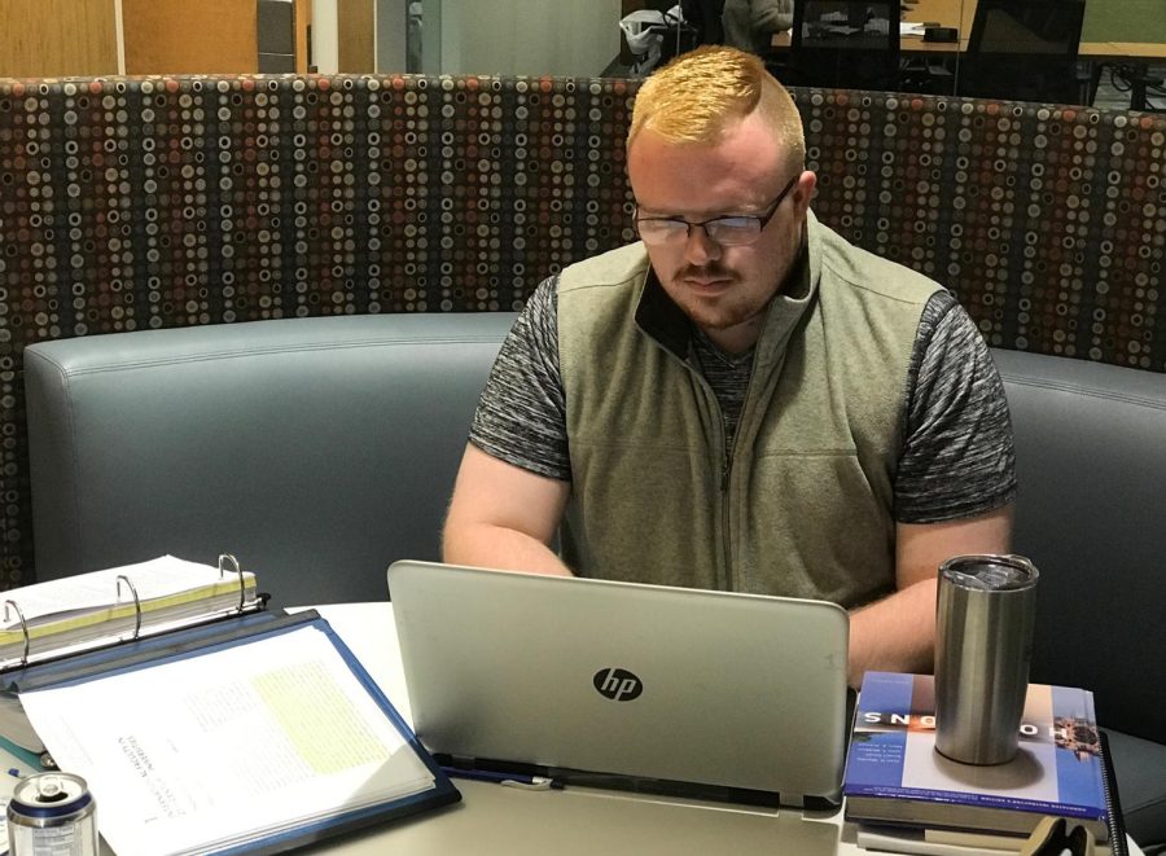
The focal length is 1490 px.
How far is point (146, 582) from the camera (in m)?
1.514
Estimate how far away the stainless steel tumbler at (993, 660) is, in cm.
114.2
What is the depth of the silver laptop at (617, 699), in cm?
118.2
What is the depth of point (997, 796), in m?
1.146
